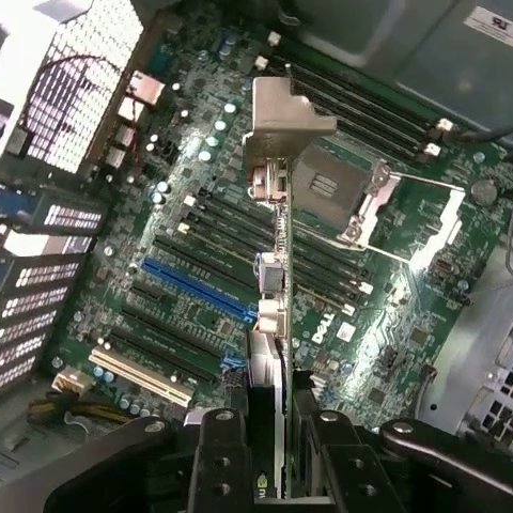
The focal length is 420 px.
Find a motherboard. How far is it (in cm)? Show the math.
Location: (161, 314)
Opposite edges: (108, 177), (445, 336)
Apparent size = sqrt((445 - 108)**2 + (336 - 177)**2) = 373 px
Real size ~ 29.4 cm
Depth = focal length * real size / apparent size = 420 * 29.4 / 373 = 33.1 cm
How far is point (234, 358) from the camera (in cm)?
33.0
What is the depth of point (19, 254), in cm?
23.4
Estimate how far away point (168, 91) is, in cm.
32.7
